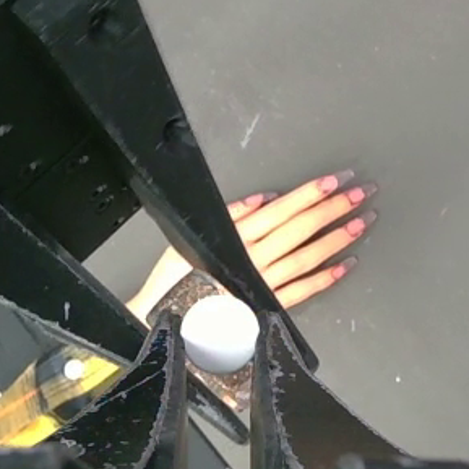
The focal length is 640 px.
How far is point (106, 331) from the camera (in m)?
0.16
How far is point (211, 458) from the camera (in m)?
0.46
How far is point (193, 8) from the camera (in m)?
0.49
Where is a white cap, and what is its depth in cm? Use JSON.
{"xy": [219, 323], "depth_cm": 12.5}
